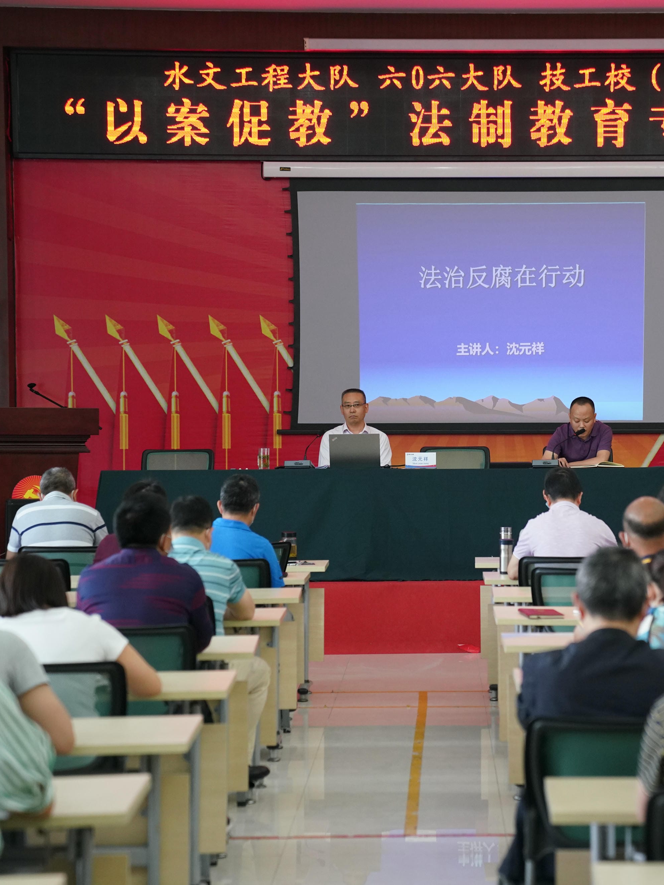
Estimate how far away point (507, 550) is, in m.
13.386
